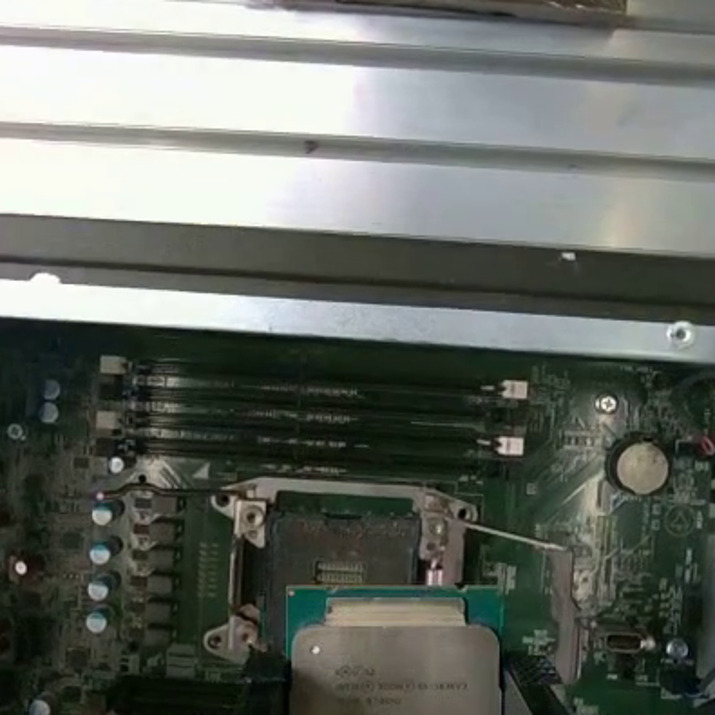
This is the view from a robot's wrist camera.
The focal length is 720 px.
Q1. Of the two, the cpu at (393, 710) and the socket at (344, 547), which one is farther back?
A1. The socket.

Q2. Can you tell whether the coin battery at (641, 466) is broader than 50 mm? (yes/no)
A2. No.

